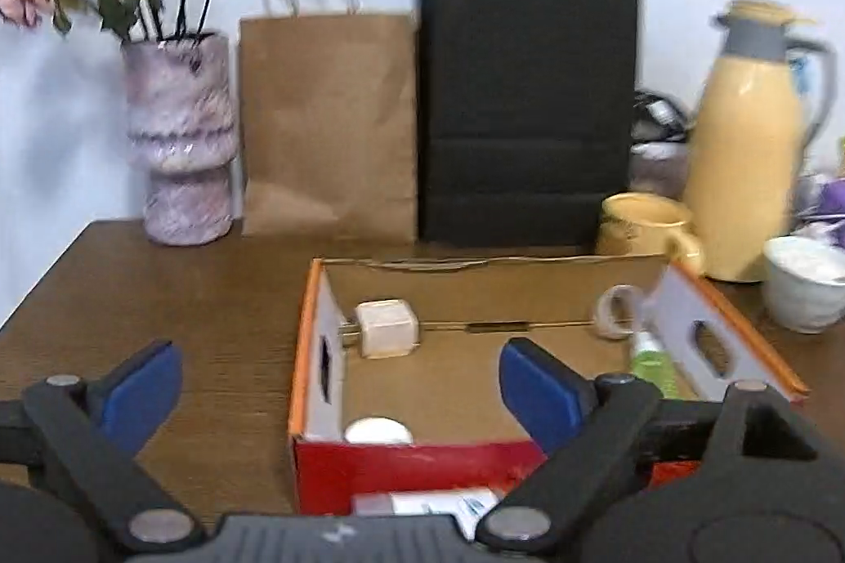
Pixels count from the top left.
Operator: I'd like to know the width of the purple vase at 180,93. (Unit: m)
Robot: Roughly 0.121 m.
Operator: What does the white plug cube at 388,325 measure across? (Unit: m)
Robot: Roughly 0.047 m.
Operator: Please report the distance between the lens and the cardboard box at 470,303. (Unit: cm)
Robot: Roughly 52.2 cm.
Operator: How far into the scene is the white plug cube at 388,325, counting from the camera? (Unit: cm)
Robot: Roughly 48.0 cm.
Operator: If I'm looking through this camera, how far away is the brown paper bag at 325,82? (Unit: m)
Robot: Roughly 0.695 m.
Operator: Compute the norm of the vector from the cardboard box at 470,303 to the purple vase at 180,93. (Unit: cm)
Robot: Roughly 36.8 cm.
